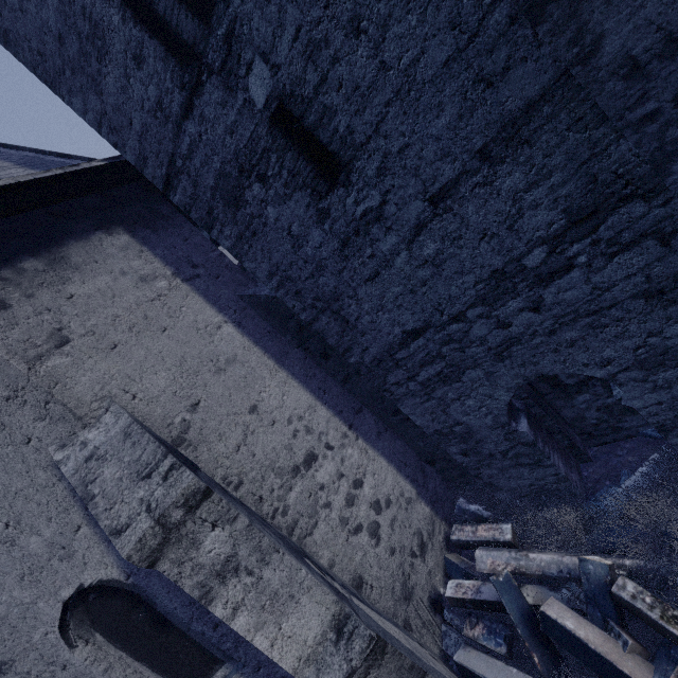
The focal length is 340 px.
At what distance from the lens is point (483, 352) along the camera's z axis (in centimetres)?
376

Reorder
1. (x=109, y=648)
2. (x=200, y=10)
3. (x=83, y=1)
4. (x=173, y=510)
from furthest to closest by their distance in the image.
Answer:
1. (x=109, y=648)
2. (x=83, y=1)
3. (x=200, y=10)
4. (x=173, y=510)

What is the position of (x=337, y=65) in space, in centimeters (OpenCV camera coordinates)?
(-1, -224, 277)

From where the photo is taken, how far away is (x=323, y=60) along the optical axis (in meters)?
2.79

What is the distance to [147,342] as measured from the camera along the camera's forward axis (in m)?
3.97

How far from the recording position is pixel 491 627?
12.5 ft

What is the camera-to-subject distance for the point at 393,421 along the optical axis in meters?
5.56

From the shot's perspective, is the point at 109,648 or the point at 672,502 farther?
the point at 109,648

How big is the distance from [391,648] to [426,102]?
14.6 feet

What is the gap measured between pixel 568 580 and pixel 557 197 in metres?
3.87

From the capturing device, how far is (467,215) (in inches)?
120

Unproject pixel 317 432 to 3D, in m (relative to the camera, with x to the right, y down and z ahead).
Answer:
(-0.30, 1.32, 4.76)

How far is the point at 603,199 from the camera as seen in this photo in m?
2.62

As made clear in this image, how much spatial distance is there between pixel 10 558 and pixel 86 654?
1.36 m

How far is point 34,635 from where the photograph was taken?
352 centimetres

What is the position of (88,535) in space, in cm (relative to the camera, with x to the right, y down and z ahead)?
(-253, 199, 343)

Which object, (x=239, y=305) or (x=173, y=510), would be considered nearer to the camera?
(x=173, y=510)

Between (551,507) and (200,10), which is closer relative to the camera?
(200,10)

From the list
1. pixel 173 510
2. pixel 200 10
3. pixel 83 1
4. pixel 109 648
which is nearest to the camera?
pixel 173 510

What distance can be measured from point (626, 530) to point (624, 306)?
8.33 ft

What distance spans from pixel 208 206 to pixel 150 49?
4.77 ft

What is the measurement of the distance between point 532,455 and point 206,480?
3897 mm

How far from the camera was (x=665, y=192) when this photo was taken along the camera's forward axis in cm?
246
